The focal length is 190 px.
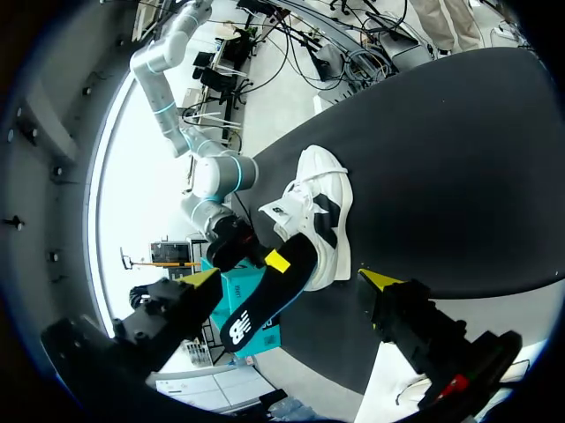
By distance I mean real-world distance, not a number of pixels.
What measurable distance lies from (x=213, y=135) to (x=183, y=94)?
4.091ft

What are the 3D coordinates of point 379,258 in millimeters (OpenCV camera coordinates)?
(162, 90, 289)

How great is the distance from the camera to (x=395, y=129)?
10.42 inches

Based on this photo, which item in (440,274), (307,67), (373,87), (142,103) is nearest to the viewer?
(440,274)

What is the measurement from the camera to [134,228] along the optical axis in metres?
2.27

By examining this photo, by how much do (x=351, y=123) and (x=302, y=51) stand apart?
218.3 cm

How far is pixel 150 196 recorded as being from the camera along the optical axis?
249.2 centimetres

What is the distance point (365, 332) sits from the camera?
0.934 feet

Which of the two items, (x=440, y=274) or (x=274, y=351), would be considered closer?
(x=440, y=274)

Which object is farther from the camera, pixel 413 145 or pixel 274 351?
pixel 274 351

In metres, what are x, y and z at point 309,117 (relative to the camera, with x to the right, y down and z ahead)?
(0.211, -0.831, 1.573)

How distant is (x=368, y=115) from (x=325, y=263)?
29.4 cm

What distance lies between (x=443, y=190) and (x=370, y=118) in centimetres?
19.5

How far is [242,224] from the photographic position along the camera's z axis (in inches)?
13.56

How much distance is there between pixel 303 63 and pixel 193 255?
3.05 m

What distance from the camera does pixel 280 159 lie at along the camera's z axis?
0.56 m

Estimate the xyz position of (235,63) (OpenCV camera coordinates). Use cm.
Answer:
(-124.3, -348.3, 338.7)

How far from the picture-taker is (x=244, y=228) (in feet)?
1.13

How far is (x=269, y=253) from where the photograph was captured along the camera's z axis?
1.039 ft

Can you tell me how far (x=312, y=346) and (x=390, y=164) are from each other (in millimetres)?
482

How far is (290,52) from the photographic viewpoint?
73.77 inches

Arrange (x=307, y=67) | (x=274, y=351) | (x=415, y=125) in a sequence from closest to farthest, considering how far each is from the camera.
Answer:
(x=415, y=125), (x=307, y=67), (x=274, y=351)

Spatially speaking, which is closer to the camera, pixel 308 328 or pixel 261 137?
pixel 308 328
